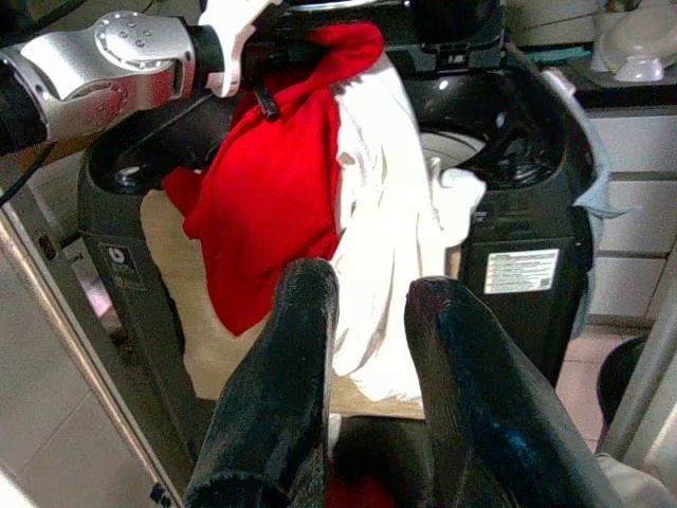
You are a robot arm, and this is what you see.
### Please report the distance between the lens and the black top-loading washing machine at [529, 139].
0.442 metres

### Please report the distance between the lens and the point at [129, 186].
0.475 metres

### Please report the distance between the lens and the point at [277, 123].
0.393 metres

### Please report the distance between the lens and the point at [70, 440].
0.562 metres

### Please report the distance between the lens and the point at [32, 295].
0.503 metres

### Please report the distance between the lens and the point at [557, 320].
0.430 metres

